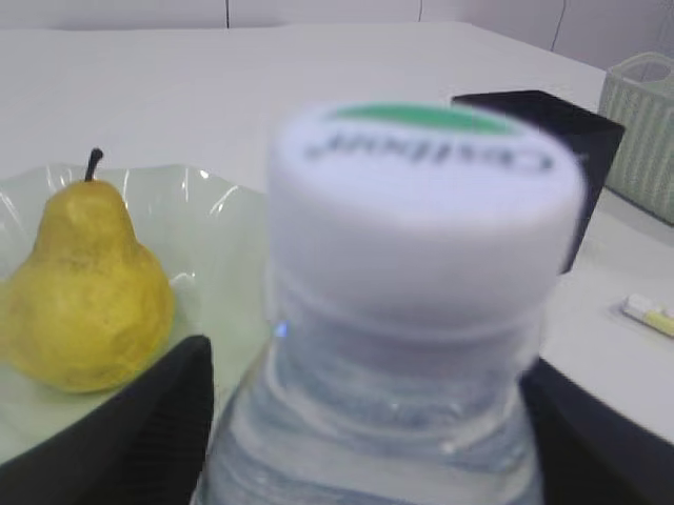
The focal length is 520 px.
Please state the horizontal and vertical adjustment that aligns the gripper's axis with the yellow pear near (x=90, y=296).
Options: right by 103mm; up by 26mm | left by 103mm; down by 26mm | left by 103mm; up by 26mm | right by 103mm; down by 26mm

left by 103mm; down by 26mm

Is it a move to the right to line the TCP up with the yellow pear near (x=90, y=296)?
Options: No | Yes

No

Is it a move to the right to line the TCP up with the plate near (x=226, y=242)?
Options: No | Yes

No

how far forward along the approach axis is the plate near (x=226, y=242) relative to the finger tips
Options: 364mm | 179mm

179mm

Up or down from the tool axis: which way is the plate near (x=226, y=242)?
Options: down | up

down

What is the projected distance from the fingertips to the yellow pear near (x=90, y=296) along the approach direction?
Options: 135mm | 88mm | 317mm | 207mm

88mm

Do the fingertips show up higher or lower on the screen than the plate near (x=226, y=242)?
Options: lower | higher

lower

